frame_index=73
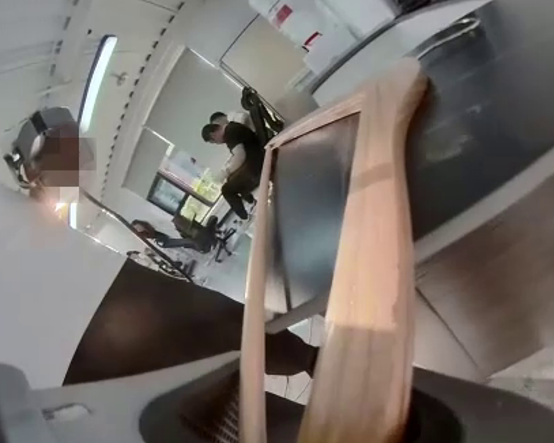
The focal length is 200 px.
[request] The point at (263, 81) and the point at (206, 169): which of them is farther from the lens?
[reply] the point at (206, 169)
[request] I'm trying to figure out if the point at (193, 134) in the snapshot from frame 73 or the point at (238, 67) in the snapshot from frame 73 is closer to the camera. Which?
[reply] the point at (238, 67) in the snapshot from frame 73
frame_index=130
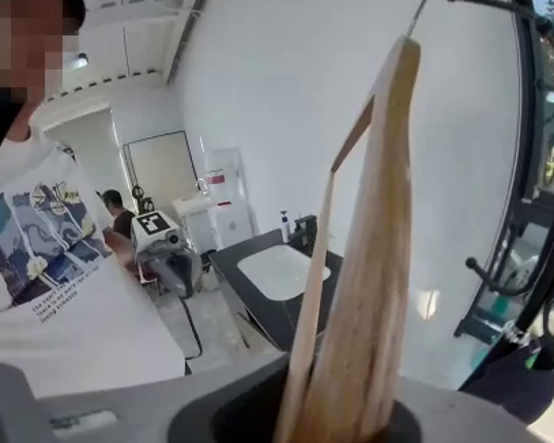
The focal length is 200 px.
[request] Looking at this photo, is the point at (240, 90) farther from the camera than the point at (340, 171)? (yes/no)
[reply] yes
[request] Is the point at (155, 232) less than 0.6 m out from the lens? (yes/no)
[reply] yes
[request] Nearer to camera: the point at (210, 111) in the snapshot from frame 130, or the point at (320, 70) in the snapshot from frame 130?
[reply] the point at (320, 70) in the snapshot from frame 130
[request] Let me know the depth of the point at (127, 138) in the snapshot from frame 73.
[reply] 3.58 m
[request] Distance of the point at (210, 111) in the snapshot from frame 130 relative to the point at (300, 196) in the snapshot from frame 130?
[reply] 1.45 m
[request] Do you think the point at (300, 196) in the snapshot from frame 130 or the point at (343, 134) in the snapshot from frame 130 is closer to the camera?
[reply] the point at (343, 134) in the snapshot from frame 130
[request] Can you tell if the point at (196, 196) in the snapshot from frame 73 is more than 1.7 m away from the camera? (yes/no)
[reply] yes
